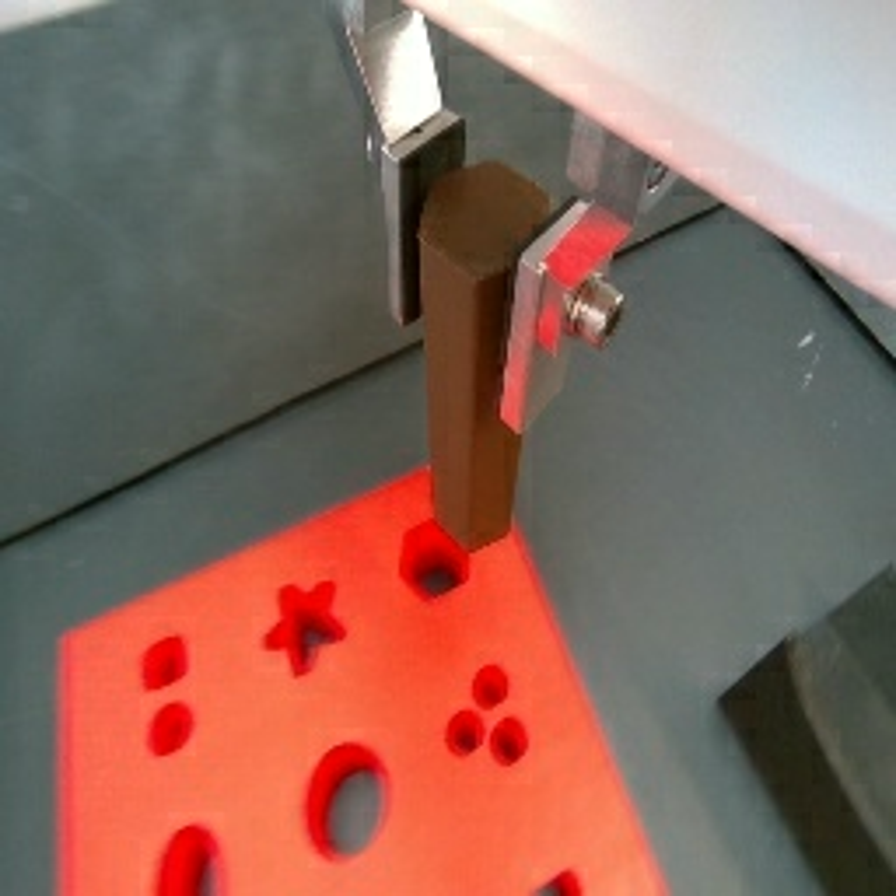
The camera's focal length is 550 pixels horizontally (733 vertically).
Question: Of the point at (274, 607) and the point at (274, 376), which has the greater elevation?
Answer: It's the point at (274, 607).

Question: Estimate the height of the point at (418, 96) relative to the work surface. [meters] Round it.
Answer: Its height is 0.24 meters.

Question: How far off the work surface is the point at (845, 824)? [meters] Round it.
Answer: Its height is 0.04 meters.

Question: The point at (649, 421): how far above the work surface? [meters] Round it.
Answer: It's 0.00 meters up.

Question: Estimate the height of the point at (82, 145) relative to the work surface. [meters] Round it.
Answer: It's 0.12 meters up.

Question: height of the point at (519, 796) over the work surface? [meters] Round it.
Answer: Its height is 0.05 meters.

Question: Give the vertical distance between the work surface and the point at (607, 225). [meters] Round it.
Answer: Its height is 0.24 meters.

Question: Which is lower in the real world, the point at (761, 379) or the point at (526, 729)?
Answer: It's the point at (761, 379).

